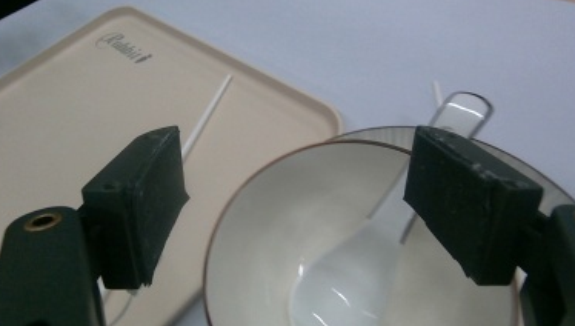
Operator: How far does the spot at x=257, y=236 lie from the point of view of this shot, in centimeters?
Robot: Roughly 16.2 cm.
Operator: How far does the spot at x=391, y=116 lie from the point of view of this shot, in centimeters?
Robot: Roughly 24.7 cm.
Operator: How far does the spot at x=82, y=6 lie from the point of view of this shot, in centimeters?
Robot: Roughly 49.1 cm.
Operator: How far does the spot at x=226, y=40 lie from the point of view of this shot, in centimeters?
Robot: Roughly 35.1 cm.
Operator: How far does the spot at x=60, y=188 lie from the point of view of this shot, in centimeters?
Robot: Roughly 27.1 cm.
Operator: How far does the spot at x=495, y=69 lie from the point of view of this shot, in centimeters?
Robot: Roughly 25.1 cm.
